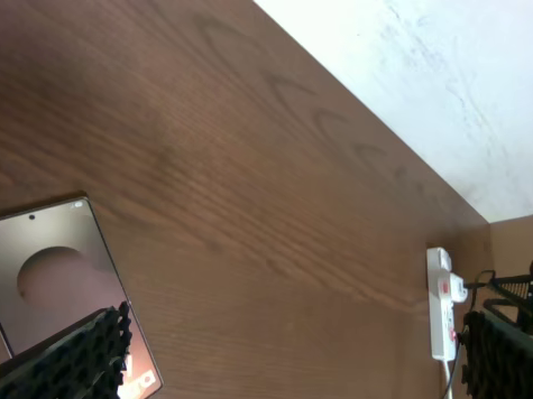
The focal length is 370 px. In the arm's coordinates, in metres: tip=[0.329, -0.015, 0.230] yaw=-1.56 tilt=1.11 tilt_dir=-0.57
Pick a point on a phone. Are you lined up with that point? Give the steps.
Phone: pixel (36, 250)
Where the gripper would land if lowered straight down: (41, 339)
Gap right in the picture ≈ -0.018 m
Gap up in the picture ≈ 0.056 m
Picture right, in the arm's axes = (cos(yaw), sin(yaw)) = (cos(-1.56), sin(-1.56)) = (0.011, -1.000)
Picture up, in the arm's axes = (-sin(yaw), cos(yaw)) = (1.000, 0.011)
Move = gap right × picture right + gap up × picture up = -0.018 × (0.011, -1.000) + 0.056 × (1.000, 0.011) = (0.056, 0.019) m
Goal = tip + move = (0.329, -0.015) + (0.056, 0.019) = (0.385, 0.004) m
Distance to move = √(0.056² + 0.019²) = 0.059 m
Lined up (within 0.02 m)? 0.059 ≥ 0.02, so no
